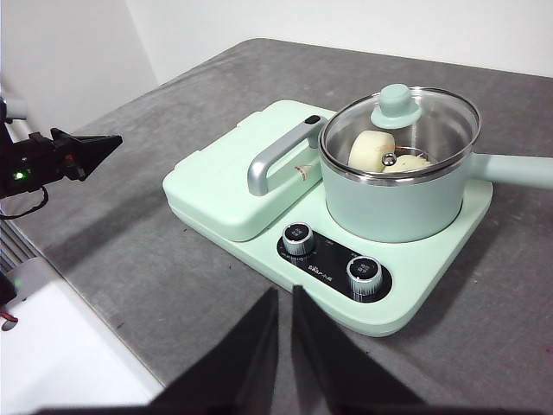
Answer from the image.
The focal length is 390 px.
what depth is the spot at (x=362, y=213) at
About 39.7 cm
Not the pixel distance, the real one: how far is the spot at (x=486, y=245) from the buns at pixel (x=373, y=150)? Not visible? Then just say 'absent'.
About 17.6 cm
What's the range from the camera to the spot at (x=23, y=180)?
About 45.6 cm
